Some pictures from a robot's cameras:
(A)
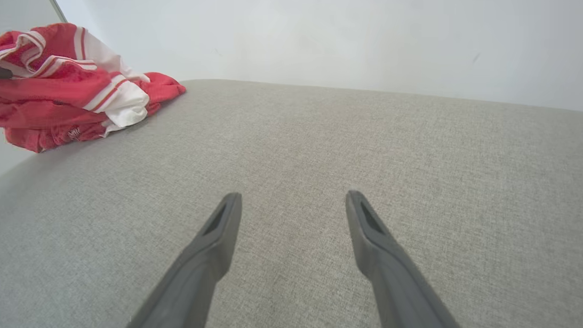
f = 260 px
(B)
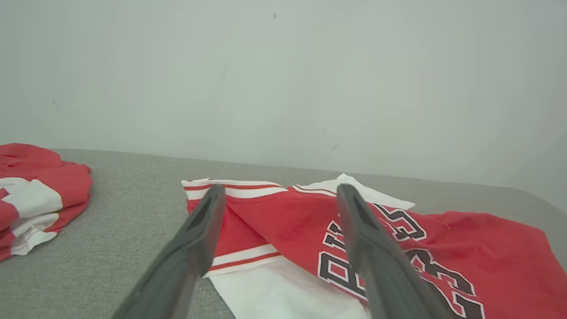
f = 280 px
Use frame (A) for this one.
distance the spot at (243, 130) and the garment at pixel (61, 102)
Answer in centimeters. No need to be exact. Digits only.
22
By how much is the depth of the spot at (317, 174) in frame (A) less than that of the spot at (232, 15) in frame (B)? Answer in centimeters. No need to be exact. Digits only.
31
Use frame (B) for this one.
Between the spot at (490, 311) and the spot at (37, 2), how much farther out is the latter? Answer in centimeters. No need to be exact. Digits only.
24
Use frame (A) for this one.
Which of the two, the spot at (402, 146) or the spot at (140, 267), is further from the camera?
spot at (402, 146)
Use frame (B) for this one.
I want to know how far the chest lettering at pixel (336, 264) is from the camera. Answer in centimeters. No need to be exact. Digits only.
22
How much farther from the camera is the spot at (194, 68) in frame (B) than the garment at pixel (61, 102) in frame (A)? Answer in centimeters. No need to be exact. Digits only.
23
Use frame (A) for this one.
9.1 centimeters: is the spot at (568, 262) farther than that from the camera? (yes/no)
yes
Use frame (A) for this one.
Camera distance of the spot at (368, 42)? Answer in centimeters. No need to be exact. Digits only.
50
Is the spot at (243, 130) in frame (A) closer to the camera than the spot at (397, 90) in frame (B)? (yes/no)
yes
